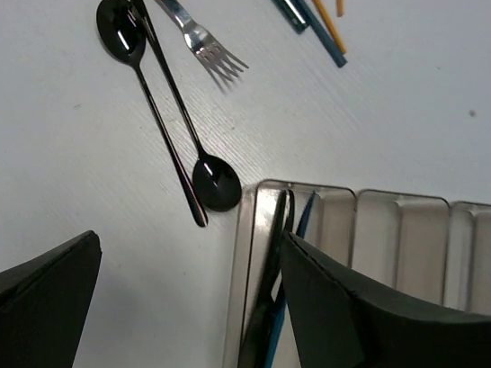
Measured from the fingertips, the dark knife located at column 256, row 330 is 202 mm away.
To line the gripper up with the black spoon located at column 119, row 24, it needs to move 66 mm to the left.
To line up with the blue knife located at column 276, row 340, the gripper must shift right.
Only counting the approach direction, the blue knife located at column 276, row 340 is forward of the fingertip plane by 22 mm.
Counting only the direction the gripper points, the black spoon located at column 119, row 24 is ahead of the jaw tips by 219 mm.
